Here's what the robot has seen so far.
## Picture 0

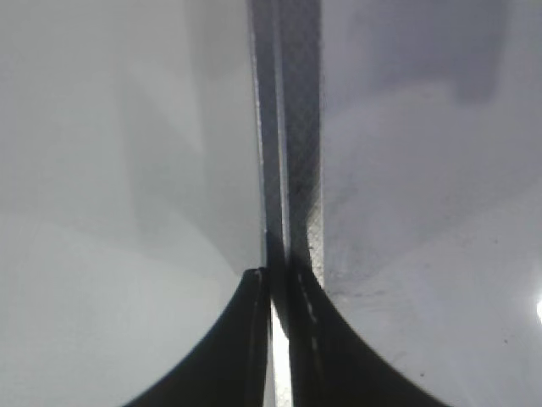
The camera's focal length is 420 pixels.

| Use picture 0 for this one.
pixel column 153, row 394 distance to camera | 0.06 metres |
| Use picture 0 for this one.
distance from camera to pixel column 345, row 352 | 0.08 metres |
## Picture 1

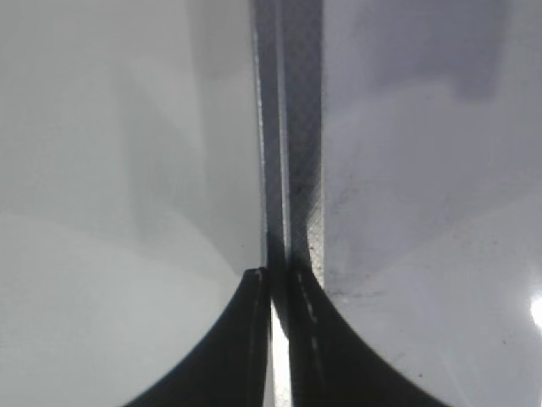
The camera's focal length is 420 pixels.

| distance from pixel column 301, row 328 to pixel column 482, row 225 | 0.08 metres |
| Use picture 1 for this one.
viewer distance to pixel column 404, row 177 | 0.13 metres |
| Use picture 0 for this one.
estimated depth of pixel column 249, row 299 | 0.10 metres |
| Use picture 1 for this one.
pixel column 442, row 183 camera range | 0.13 metres |
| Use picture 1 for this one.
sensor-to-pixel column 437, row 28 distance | 0.12 metres |
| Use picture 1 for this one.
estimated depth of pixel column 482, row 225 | 0.14 metres |
